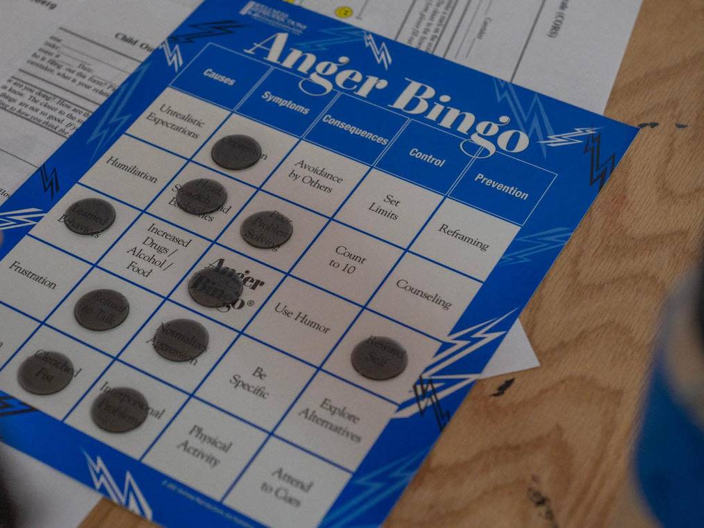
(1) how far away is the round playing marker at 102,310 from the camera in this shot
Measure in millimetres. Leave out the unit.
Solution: 591
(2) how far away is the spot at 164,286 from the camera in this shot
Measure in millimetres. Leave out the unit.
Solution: 601
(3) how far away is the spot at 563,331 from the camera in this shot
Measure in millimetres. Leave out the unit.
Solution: 591
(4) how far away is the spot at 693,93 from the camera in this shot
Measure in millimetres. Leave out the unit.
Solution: 682
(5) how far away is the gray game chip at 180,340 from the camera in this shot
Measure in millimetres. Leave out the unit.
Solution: 581
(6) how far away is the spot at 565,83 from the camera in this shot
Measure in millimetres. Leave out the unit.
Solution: 687
